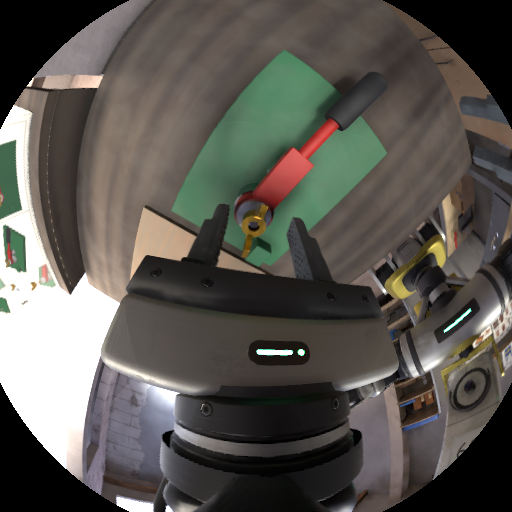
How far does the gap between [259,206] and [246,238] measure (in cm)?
3.4

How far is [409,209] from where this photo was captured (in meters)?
0.21

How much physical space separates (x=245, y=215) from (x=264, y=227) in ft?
0.07

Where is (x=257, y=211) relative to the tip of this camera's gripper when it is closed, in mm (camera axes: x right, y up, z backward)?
(-2, 5, 11)

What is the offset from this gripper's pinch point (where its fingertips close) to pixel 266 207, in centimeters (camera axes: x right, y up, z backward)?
(0.5, 0.5, 2.4)

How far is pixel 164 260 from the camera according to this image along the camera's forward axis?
0.206 ft

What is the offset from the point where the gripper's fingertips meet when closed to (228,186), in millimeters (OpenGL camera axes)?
(-35, 48, -37)

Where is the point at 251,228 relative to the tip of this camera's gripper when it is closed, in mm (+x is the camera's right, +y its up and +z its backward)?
(-7, -6, -8)

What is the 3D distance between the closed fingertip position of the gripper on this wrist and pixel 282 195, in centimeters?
3.4

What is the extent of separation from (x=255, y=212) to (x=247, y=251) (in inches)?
1.38

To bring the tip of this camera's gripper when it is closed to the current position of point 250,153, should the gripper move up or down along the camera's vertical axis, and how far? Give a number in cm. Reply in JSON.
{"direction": "up", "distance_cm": 7.7}

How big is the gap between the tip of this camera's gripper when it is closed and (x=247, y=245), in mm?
25

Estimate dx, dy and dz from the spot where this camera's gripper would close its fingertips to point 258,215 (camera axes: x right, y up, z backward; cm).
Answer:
(-0.1, -0.1, 2.0)

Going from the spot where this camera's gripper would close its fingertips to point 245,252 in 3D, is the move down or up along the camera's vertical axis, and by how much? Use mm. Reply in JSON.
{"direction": "down", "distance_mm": 29}

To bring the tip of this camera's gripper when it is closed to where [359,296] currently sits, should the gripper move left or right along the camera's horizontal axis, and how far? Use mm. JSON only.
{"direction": "right", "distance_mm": 45}

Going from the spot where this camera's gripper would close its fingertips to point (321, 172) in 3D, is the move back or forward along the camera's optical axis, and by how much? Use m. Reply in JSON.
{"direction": "forward", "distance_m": 0.022}

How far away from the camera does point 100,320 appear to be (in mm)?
764

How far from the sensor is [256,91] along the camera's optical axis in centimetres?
11.4

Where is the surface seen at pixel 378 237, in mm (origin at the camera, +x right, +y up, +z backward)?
(217, 33, -251)

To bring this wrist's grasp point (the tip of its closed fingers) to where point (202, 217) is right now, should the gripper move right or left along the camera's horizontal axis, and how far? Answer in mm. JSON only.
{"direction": "left", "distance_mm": 73}
